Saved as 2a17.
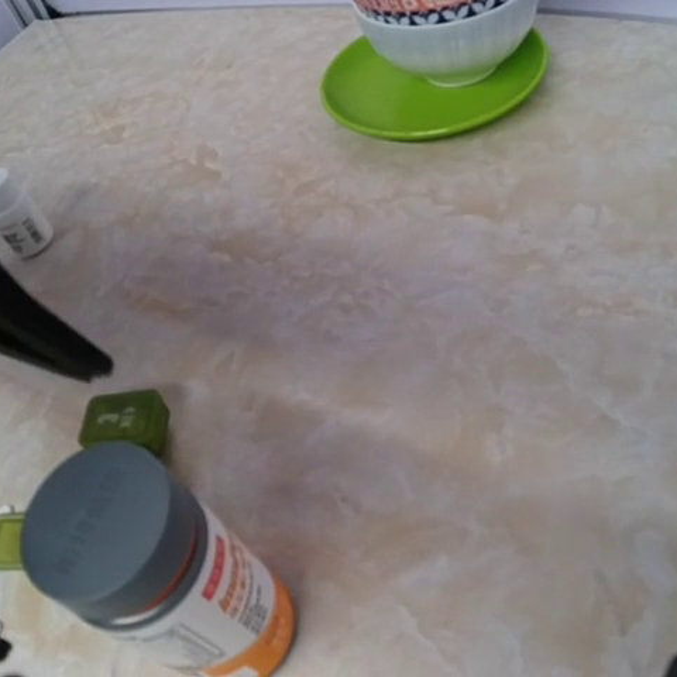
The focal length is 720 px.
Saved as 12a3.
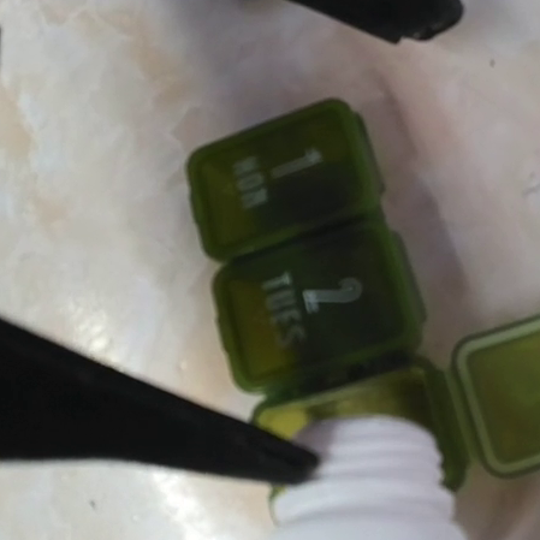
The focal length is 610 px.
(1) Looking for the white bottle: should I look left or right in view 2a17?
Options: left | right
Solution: left
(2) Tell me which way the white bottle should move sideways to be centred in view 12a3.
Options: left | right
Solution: left
